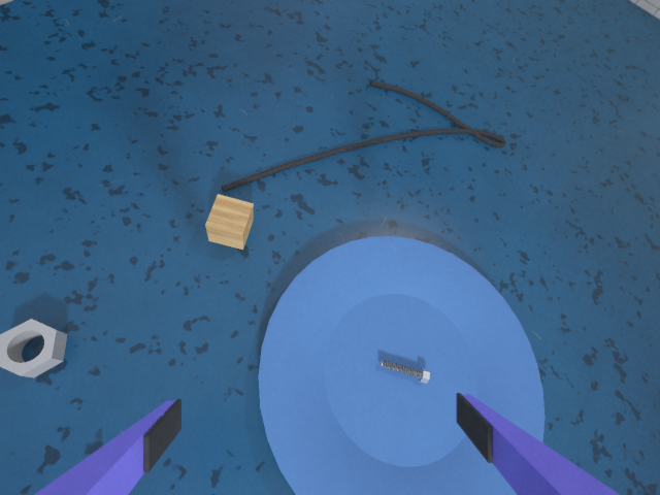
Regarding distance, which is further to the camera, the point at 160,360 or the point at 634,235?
the point at 634,235

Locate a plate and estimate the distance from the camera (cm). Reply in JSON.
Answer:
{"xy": [376, 408], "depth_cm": 22.0}

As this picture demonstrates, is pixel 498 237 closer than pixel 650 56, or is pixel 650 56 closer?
pixel 498 237

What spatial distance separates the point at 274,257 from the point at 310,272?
0.105 ft

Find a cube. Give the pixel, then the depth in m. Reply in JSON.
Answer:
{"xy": [230, 222], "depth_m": 0.229}

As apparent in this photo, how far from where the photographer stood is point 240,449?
19.9cm

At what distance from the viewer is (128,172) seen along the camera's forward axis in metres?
0.254

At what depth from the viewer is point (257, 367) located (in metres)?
0.219

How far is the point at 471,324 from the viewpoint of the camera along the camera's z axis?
0.253 meters

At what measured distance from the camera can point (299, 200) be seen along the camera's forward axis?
27.5 centimetres

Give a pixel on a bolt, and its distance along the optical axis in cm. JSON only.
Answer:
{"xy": [420, 373], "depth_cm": 22.9}

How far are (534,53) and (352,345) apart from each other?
1.423ft

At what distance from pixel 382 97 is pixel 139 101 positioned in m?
0.214

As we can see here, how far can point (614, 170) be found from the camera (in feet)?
1.219

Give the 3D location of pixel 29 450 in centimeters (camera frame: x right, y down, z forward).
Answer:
(-15.4, 10.4, 18.0)

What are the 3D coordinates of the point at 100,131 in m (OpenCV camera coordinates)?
(-0.171, -0.087, 0.263)

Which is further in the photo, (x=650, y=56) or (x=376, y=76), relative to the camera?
(x=650, y=56)

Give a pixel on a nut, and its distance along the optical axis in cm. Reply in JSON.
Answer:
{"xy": [18, 342], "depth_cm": 19.2}

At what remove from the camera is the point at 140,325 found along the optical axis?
0.215 m

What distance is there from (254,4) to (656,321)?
0.476 metres

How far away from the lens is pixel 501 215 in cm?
31.3
